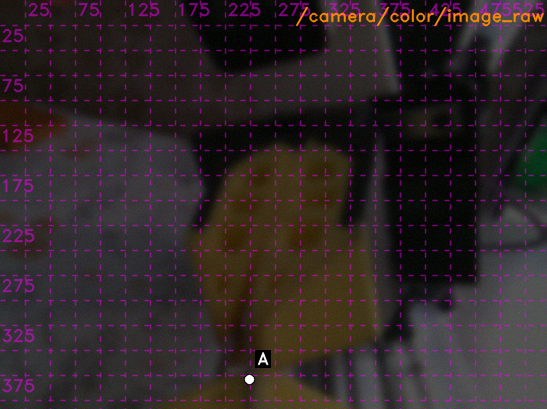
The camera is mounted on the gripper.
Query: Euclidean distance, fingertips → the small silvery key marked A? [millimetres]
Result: 11
